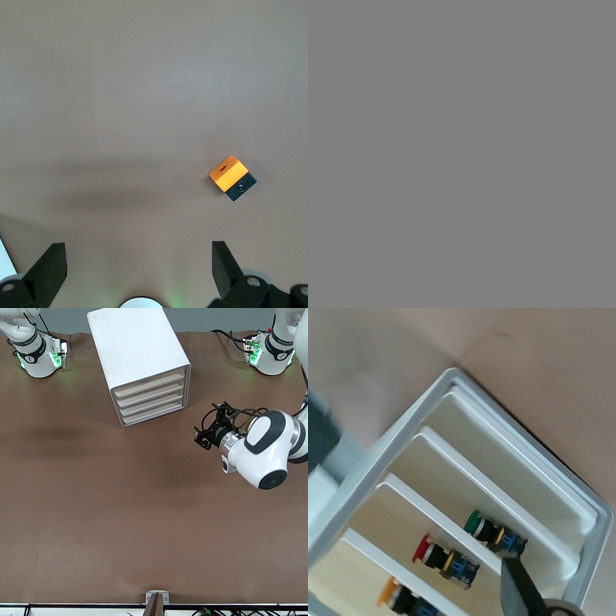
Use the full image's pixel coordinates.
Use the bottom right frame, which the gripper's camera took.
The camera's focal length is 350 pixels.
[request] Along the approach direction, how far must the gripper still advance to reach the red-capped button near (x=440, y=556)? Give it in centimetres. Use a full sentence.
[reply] For the fingertips to be even with the red-capped button near (x=440, y=556), the arm must advance 25.9cm.
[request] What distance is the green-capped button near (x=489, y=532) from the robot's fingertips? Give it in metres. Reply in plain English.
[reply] Straight-line range from the fingertips to the green-capped button near (x=489, y=532): 0.316m.
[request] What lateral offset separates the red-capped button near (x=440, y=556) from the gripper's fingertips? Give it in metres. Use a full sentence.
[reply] The TCP must translate sideways to align with the red-capped button near (x=440, y=556), by 0.035m to the right.
